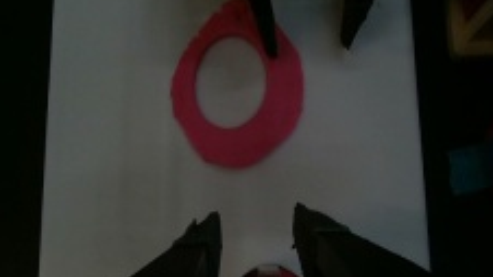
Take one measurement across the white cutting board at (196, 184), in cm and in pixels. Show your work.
True span ≈ 24.9 cm
Endpoints: (47, 183), (423, 188)
Span in the image = √((423 - 47)² + (188 - 183)²) = 376 px
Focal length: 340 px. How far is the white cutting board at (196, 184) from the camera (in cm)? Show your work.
Depth = focal length · true span / span in the image = 340 · 24.9 / 376 = 22.5 cm
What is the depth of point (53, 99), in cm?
24.0
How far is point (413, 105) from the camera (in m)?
0.23
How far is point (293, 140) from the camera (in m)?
0.23
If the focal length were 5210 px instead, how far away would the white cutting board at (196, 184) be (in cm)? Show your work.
Depth = focal length · true span / span in the image = 5210 · 24.9 / 376 = 345.0 cm
